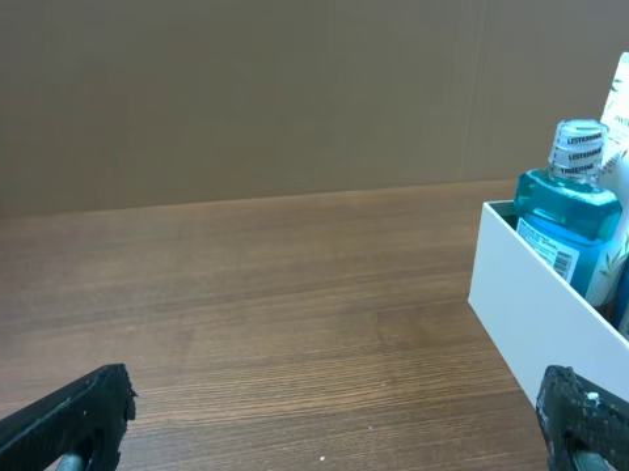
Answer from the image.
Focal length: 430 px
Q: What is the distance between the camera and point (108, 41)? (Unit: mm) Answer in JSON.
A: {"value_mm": 507}
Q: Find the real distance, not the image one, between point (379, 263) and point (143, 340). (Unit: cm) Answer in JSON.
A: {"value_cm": 23.9}
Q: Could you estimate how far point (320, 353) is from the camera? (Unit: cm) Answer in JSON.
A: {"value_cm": 34.2}
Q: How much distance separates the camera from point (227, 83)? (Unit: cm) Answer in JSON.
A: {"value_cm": 54.1}
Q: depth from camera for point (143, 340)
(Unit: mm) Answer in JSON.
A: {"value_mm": 370}
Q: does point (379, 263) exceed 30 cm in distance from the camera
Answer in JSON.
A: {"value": true}
